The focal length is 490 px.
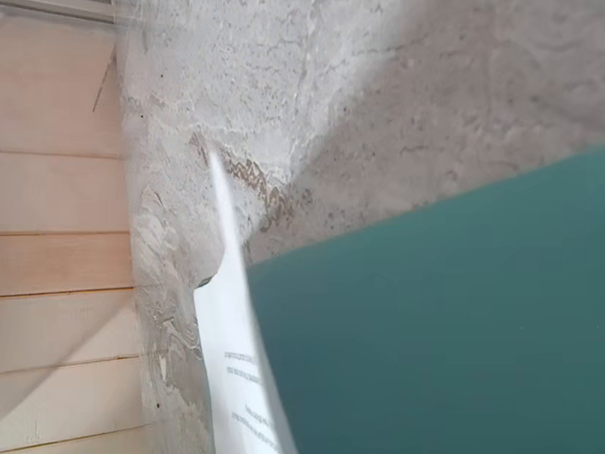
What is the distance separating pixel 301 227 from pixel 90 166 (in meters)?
0.419

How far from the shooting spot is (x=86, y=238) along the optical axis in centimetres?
50.5

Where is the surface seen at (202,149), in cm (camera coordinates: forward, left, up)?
(25.1, 5.0, 3.4)

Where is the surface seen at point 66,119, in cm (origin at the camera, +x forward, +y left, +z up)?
(51.1, 23.4, 9.7)

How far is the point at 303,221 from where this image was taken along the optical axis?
159mm

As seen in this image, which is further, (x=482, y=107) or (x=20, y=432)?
(x=20, y=432)

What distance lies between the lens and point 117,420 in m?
0.495

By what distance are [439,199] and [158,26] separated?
27.1cm

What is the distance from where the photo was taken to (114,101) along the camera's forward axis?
1.752ft

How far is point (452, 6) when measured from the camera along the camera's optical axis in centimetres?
10.2

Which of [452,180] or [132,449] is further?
[132,449]

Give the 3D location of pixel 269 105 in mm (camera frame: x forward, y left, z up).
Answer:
(180, 12, 39)

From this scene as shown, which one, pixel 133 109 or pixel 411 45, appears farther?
pixel 133 109

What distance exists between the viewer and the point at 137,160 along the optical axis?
1.335 ft

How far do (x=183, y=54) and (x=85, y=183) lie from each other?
0.941 ft

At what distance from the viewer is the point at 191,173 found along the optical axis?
0.269 m

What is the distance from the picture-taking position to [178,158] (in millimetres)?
291

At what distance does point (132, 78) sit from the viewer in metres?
0.407

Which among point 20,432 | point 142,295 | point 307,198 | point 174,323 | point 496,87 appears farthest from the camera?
point 20,432

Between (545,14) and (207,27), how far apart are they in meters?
0.182

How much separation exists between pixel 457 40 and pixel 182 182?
213 mm

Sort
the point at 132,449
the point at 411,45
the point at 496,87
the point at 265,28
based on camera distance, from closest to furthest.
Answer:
the point at 496,87
the point at 411,45
the point at 265,28
the point at 132,449

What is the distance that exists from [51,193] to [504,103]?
49.4 centimetres
